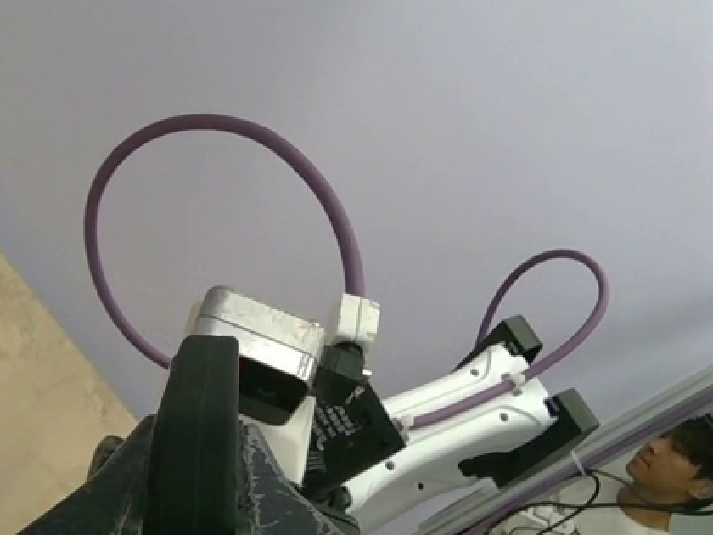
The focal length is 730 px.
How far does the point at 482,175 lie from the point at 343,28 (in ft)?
0.76

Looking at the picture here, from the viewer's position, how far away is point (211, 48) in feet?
2.68

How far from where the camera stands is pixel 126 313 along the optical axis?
86.8 cm

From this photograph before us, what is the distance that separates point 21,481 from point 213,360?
570mm

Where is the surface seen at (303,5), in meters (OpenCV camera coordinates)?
(-0.062, -0.286, 0.818)

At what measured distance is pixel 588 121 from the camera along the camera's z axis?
0.89m

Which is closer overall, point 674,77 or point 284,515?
point 284,515

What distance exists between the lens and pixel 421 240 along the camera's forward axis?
2.921 feet

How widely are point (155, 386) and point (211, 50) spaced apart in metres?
0.41

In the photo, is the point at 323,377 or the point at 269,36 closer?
the point at 323,377

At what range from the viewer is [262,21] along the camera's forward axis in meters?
0.82

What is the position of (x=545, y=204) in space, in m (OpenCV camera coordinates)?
(0.214, -0.071, 0.899)

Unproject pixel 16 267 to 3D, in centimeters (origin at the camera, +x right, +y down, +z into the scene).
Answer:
(-41.5, -0.1, 83.9)

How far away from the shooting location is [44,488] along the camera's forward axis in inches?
24.61

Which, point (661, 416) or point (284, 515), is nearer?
point (284, 515)

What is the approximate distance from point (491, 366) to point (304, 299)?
1.388 ft

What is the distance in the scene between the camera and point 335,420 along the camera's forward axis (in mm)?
337

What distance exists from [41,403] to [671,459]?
137.7cm

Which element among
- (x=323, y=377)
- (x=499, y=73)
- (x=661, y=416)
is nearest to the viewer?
(x=323, y=377)

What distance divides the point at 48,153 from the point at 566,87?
0.60 meters

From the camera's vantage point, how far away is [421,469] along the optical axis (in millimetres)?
442

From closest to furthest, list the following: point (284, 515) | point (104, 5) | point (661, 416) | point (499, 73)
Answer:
point (284, 515) < point (104, 5) < point (499, 73) < point (661, 416)

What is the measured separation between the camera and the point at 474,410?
0.47 meters
